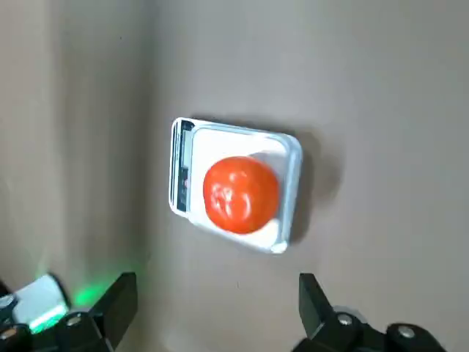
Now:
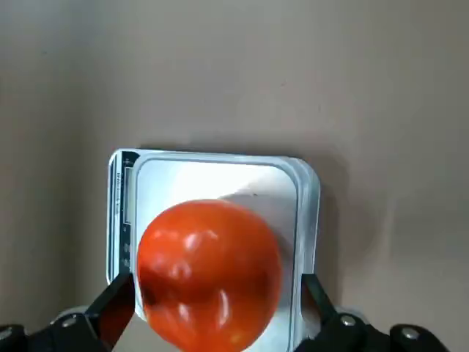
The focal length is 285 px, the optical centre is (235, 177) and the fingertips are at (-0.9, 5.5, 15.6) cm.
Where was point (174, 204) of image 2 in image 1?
[224, 157]
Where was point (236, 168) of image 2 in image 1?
[255, 138]
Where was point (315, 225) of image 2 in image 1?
[298, 175]
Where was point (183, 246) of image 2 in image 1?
[229, 179]
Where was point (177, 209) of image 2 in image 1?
[226, 160]
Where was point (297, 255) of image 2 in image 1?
[286, 191]
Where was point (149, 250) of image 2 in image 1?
[211, 180]
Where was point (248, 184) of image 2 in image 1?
[262, 149]
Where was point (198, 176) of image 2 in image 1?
[233, 141]
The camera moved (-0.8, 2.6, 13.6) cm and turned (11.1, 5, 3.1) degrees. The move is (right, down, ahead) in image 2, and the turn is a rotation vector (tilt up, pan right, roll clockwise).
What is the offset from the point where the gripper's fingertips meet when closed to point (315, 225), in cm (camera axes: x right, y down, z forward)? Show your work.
Match in image 1: (298, 175)
Lens distortion: small
With the camera's turn undone = (298, 175) rotated by (-11.1, -5, -3.1) degrees = (274, 228)
Disparity in x = 274 - 315 = -41 px
Pixels from centre = 274 - 235 = 39 px
Depth = (focal length * move right - pixels from centre * move ahead) / disparity = (285 * (-0.8) - 39 * 13.6) / (-41) = (-228 - 530.4) / (-41) = -758.4 / (-41) = 18.5 cm
Right of the camera = (x - centre x) * depth / focal length = (315 - 235) * 18.5 / 285 = 5.2 cm
Down from the camera = (y - centre y) * depth / focal length = (225 - 177) * 18.5 / 285 = 3.1 cm
Offset = (right, down, depth) - fingertips = (5.2, 3.1, 18.5) - (-0.9, 5.5, 15.6) = (6.1, -2.4, 2.9) cm
Would closing now pinch that exact spot? no
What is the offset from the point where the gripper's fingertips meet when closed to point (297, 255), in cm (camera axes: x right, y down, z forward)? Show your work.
Match in image 1: (286, 191)
Lens distortion: small
With the camera's turn undone = (286, 191) rotated by (-11.1, -5, -3.1) degrees = (264, 245)
Disparity in x = 264 - 297 = -33 px
Pixels from centre = 264 - 235 = 29 px
Depth = (focal length * move right - pixels from centre * move ahead) / disparity = (285 * (-0.8) - 29 * 13.6) / (-33) = (-228 - 394.4) / (-33) = -622.4 / (-33) = 18.9 cm
Right of the camera = (x - centre x) * depth / focal length = (297 - 235) * 18.9 / 285 = 4.1 cm
Down from the camera = (y - centre y) * depth / focal length = (255 - 177) * 18.9 / 285 = 5.2 cm
Offset = (right, down, depth) - fingertips = (4.1, 5.2, 18.9) - (-0.9, 5.5, 15.6) = (5.0, -0.3, 3.3) cm
Would closing now pinch that exact spot? no
